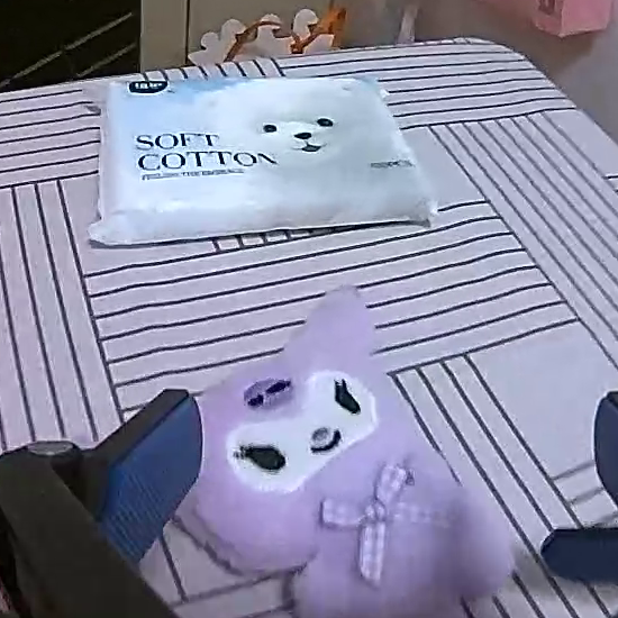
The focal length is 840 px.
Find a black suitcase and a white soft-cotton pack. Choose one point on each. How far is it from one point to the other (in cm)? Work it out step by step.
Black suitcase: at (26, 0), depth ≈ 83.6 cm
White soft-cotton pack: at (200, 157), depth ≈ 33.8 cm
Gap across the image ≈ 37.6 cm
Depth gap = 83.6 - 33.8 = 49.8 cm
Straight-line distance = sqrt(gap across the image^2 + depth gap^2) = sqrt(37.6^2 + 49.8^2) = 62.4 cm
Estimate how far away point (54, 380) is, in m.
0.27
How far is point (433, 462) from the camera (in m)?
0.24
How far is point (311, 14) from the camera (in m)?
1.34
